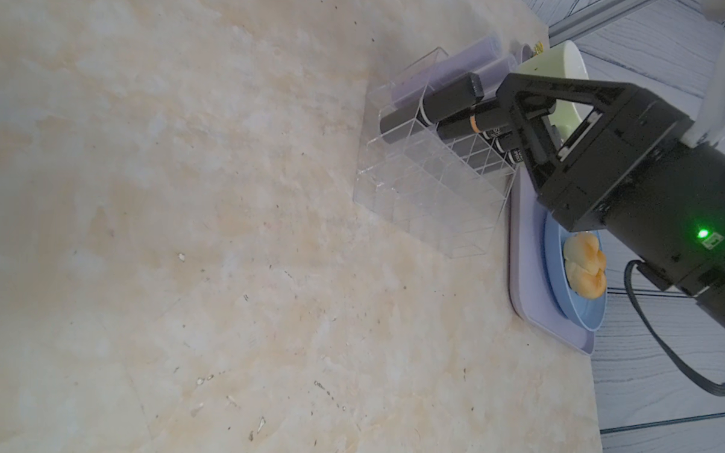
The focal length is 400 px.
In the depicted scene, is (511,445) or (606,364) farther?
(606,364)

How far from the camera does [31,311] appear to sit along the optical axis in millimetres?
150

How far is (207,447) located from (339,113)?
0.780 ft

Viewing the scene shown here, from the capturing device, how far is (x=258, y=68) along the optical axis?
268 millimetres

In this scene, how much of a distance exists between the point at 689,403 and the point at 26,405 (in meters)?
0.854

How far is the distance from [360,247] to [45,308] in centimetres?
21.2

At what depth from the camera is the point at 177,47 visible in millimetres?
224

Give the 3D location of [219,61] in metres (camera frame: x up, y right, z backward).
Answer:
(0.095, -0.090, -0.246)

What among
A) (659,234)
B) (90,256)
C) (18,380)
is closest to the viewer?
(18,380)

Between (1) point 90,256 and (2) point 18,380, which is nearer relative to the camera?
(2) point 18,380

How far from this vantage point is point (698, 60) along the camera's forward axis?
0.721 meters

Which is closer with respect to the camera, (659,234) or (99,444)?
(99,444)

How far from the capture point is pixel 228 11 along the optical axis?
257 millimetres

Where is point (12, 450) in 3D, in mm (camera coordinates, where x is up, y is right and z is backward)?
(-83, -139, -137)

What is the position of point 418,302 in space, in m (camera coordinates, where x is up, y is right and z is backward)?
(-0.063, 0.046, -0.365)

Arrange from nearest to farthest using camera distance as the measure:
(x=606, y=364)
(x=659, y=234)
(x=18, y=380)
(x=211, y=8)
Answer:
1. (x=18, y=380)
2. (x=659, y=234)
3. (x=211, y=8)
4. (x=606, y=364)

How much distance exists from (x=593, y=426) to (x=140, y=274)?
0.707 meters

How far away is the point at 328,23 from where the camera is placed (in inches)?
13.08

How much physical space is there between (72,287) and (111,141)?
7.0cm

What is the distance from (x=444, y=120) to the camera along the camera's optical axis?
0.316 m

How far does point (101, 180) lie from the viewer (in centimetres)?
18.1

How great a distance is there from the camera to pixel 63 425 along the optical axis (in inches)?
5.96

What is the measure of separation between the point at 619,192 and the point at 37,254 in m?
0.278
